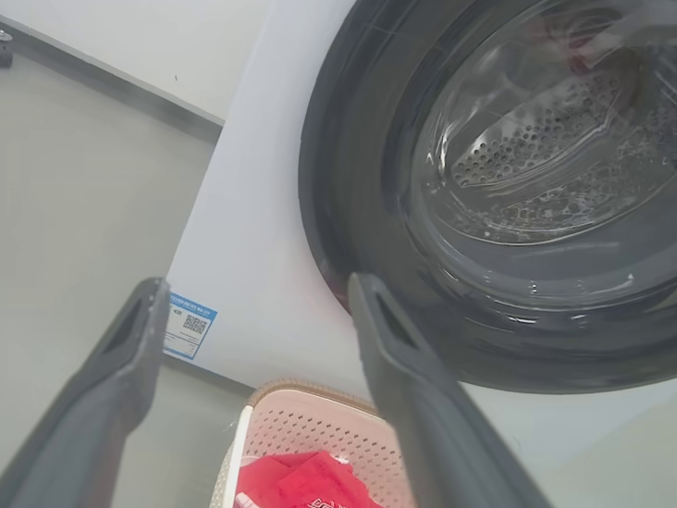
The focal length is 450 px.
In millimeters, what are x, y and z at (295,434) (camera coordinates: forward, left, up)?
(534, 51, -215)

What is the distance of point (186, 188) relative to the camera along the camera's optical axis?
94.9 centimetres

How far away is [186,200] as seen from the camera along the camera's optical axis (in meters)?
0.918

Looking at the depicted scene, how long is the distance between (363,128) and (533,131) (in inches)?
6.31

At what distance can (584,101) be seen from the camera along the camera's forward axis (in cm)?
41.1

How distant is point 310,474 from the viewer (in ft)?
1.734

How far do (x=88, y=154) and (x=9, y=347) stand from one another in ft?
1.584

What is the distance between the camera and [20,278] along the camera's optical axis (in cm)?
58.3

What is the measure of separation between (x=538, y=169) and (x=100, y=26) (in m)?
0.975

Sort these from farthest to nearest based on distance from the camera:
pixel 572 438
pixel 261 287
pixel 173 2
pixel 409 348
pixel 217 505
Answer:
pixel 173 2 → pixel 572 438 → pixel 261 287 → pixel 217 505 → pixel 409 348

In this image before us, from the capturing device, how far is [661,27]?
1.179ft

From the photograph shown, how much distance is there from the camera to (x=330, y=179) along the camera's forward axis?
39.7 cm

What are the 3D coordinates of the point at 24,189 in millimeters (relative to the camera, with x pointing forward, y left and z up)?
(707, 539, 113)

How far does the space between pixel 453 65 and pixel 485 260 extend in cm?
19.5

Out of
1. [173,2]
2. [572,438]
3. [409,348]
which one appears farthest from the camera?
[173,2]

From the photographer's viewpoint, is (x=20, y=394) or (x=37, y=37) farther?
(x=37, y=37)

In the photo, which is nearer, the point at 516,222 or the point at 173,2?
the point at 516,222

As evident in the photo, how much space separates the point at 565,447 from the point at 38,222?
0.854 m

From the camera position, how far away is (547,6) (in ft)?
1.108

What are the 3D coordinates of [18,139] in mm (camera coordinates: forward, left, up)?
(787, 612, 223)

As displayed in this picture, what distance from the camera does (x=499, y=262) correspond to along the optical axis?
1.527 feet

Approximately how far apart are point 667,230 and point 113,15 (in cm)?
105.7

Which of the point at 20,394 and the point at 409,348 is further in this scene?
the point at 20,394
